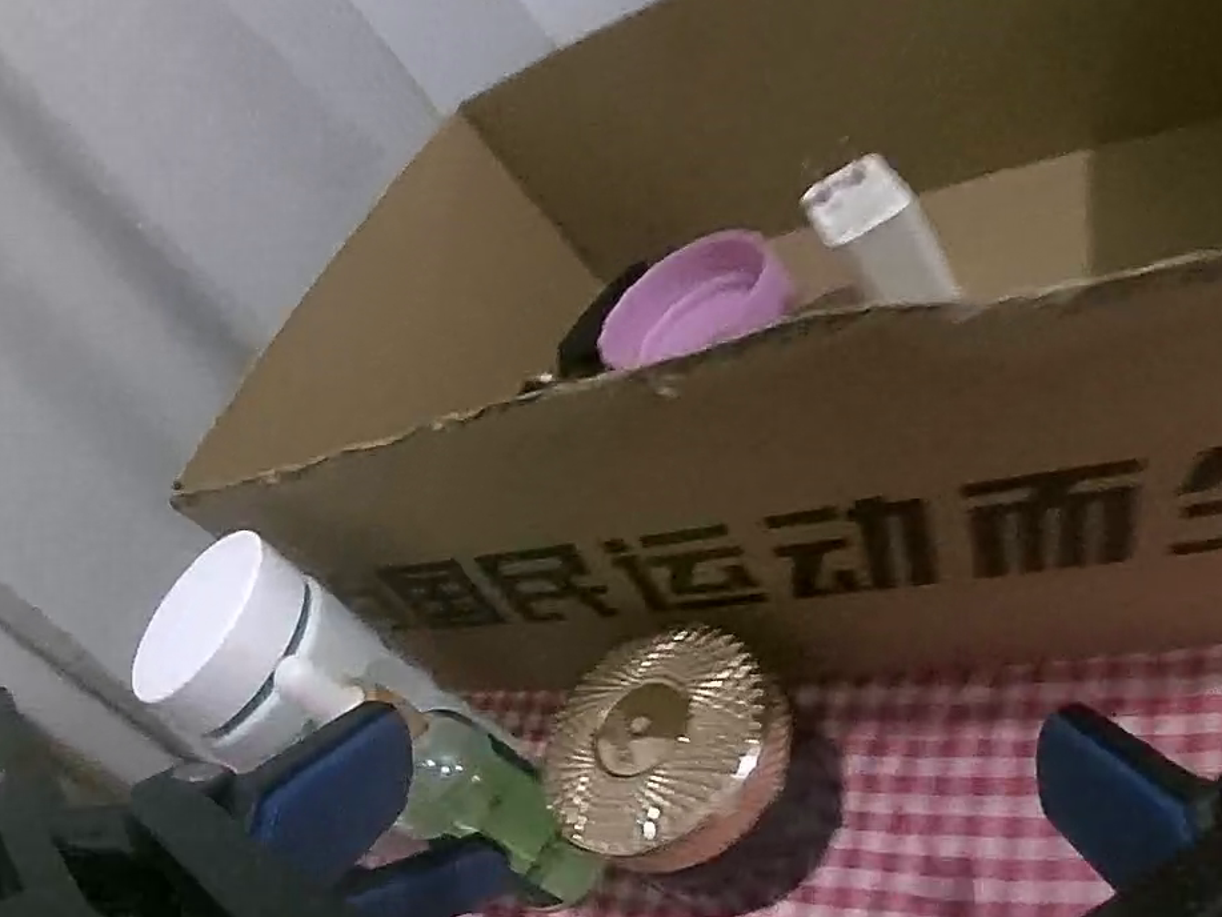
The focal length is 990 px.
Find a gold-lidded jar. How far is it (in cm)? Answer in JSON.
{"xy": [666, 755], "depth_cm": 20.4}
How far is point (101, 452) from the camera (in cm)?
106.5
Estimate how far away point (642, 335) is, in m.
0.377
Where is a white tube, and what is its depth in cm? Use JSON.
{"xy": [878, 239], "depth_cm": 27.9}
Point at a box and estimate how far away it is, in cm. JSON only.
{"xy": [973, 412], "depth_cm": 15.3}
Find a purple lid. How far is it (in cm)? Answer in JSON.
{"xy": [692, 292], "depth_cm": 38.0}
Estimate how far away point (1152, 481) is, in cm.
15.5
